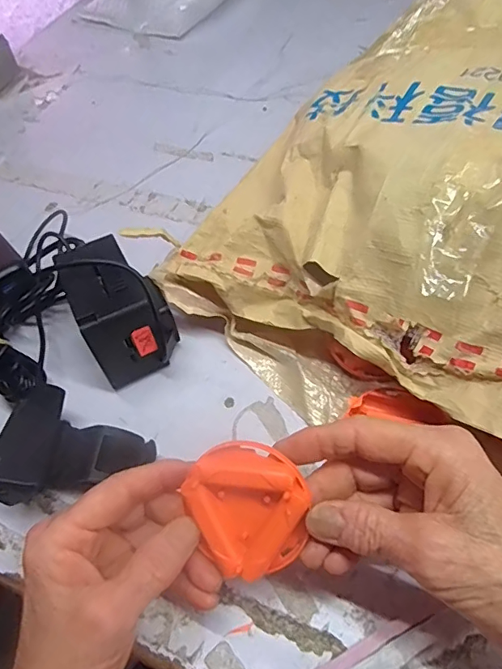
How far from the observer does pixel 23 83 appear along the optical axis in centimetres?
61.5

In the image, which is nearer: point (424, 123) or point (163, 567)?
point (163, 567)

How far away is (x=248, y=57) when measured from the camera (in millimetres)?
608

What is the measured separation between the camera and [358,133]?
31.0 centimetres

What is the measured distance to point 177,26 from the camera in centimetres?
66.2

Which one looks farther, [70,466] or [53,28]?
[53,28]

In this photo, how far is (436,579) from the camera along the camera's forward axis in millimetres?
187

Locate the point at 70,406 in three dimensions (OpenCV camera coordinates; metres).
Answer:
(-0.127, 0.051, 0.343)

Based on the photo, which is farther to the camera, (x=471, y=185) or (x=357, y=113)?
(x=357, y=113)

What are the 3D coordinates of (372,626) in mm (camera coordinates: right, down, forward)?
(63, 150, 253)

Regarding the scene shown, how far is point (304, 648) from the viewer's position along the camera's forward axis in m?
0.250

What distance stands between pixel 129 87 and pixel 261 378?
1.408 ft

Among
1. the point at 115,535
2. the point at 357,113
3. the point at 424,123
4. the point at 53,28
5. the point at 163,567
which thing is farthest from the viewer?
the point at 53,28

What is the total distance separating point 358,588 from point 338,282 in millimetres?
171

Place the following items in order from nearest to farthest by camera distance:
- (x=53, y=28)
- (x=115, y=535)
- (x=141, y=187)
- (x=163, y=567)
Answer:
(x=163, y=567)
(x=115, y=535)
(x=141, y=187)
(x=53, y=28)

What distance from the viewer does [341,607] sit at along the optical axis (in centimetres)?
26.0

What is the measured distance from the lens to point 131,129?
53.0 centimetres

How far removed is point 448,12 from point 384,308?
239mm

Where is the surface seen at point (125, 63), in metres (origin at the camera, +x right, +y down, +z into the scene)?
(-0.159, -0.341, 0.619)

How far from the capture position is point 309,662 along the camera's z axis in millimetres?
247

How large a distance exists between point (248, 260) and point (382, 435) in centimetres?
16.2

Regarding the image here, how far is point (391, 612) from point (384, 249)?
0.638ft

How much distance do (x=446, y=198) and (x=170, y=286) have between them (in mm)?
181
